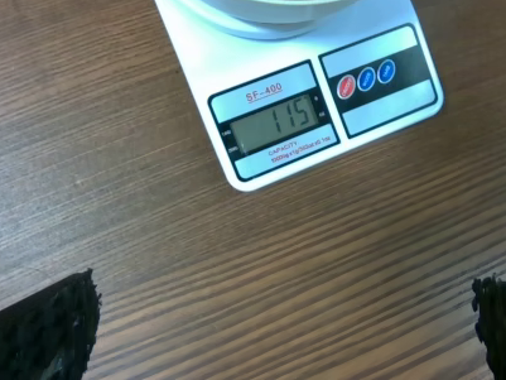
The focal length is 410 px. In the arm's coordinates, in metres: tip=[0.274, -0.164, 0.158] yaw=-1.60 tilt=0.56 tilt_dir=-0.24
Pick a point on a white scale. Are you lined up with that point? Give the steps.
White scale: pixel (398, 91)
Spot straight below the gripper: (261, 230)
Gap right in the image ≈ 0.085 m
Gap up in the image ≈ 0.090 m
Image right, in the arm's axes = (cos(yaw), sin(yaw)) = (cos(-1.60), sin(-1.60)) = (-0.029, -1.000)
Image up, in the arm's axes = (-sin(yaw), cos(yaw)) = (1.000, -0.029)
Move = gap right × image right + gap up × image up = 0.085 × (-0.029, -1.000) + 0.090 × (1.000, -0.029) = (0.088, -0.088) m
Target = tip + move = (0.274, -0.164) + (0.088, -0.088) = (0.362, -0.252) m
Length of the move = √(0.088² + (-0.088)²) = 0.124 m
Lined up (within 0.02 m)? 0.124 ≥ 0.02, so no
